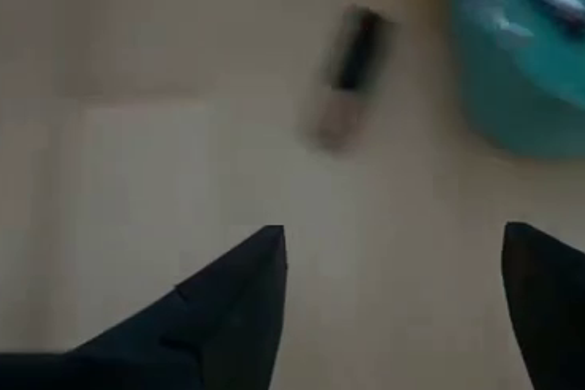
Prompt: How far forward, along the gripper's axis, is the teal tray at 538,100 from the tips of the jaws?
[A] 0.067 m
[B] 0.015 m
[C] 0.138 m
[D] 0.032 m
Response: [D] 0.032 m

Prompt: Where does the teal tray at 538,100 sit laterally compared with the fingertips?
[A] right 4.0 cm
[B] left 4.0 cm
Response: [A] right 4.0 cm

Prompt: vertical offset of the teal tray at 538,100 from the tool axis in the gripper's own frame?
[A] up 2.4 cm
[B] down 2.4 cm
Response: [A] up 2.4 cm

